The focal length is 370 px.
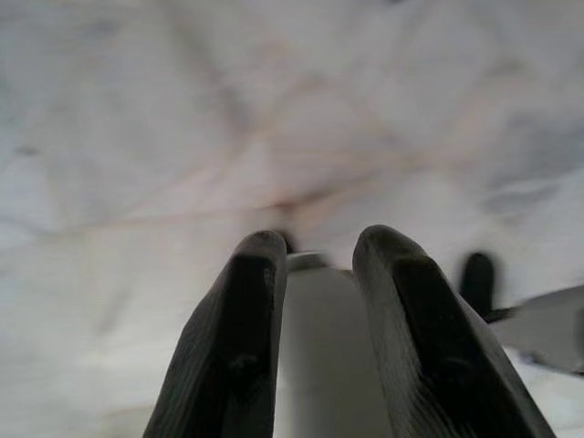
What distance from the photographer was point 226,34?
71.7 centimetres

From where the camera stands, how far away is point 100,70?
73.7 centimetres

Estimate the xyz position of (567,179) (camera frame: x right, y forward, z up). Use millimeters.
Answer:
(530, 712, 77)

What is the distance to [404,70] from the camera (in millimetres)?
724

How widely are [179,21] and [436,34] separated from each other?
515mm

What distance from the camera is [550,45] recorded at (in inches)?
29.55

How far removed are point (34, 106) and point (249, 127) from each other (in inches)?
17.54

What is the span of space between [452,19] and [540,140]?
29.9cm

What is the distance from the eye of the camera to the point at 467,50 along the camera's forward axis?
73.9 centimetres

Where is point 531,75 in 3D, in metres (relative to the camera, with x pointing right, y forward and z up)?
(0.481, 0.743, 0.291)

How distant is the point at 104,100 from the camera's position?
2.391ft

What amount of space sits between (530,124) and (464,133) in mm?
141

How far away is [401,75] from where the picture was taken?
0.722 metres

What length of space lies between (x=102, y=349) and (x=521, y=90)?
931 millimetres

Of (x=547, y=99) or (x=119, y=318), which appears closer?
(x=119, y=318)

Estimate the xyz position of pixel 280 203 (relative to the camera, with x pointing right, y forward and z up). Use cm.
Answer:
(-2.4, 64.3, 2.8)

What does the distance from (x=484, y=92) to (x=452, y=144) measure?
13.4 cm

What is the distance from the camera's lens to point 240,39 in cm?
71.3

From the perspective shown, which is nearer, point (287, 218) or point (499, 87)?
point (287, 218)

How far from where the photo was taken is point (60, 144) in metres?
0.717
